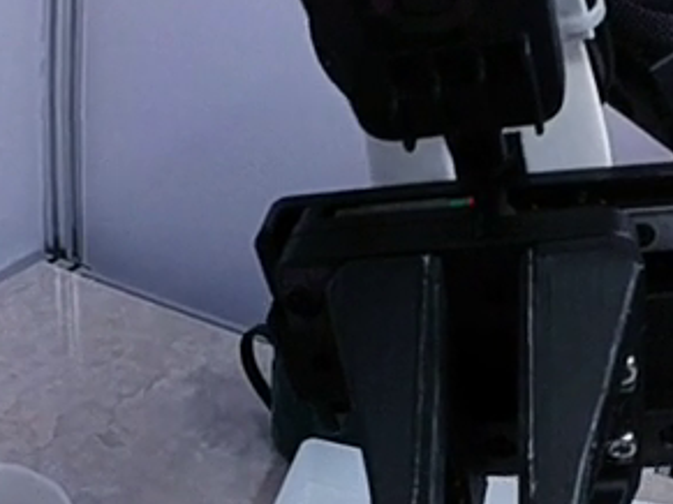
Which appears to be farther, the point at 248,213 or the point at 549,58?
the point at 248,213

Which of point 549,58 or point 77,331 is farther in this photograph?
point 77,331

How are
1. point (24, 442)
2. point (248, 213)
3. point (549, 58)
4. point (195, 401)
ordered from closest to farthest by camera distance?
1. point (549, 58)
2. point (24, 442)
3. point (195, 401)
4. point (248, 213)

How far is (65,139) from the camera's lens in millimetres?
808

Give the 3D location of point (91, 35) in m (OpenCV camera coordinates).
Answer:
(-0.244, -0.213, 0.768)

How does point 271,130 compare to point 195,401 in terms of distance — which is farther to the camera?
point 271,130

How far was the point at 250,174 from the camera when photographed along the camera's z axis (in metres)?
0.744

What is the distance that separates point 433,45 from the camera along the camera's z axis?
0.382 ft

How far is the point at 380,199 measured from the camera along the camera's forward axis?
0.166m

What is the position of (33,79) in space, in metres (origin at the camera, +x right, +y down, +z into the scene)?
(-0.302, -0.170, 0.764)

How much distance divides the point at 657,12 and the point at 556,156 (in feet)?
0.292

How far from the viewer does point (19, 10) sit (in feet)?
2.354

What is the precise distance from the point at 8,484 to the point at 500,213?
30.9cm

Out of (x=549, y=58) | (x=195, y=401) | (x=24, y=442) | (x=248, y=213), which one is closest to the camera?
(x=549, y=58)

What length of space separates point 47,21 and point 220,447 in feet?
1.495

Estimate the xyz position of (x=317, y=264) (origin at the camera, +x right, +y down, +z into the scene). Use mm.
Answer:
(-4, 2, 156)

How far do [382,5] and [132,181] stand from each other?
2.392 feet

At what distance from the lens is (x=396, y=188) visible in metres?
0.168

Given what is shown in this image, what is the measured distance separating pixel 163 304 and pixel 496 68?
72.0cm

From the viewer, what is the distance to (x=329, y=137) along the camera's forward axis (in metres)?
0.697

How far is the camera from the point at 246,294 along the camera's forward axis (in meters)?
0.796

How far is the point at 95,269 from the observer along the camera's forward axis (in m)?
0.871

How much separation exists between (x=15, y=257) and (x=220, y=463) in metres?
0.389
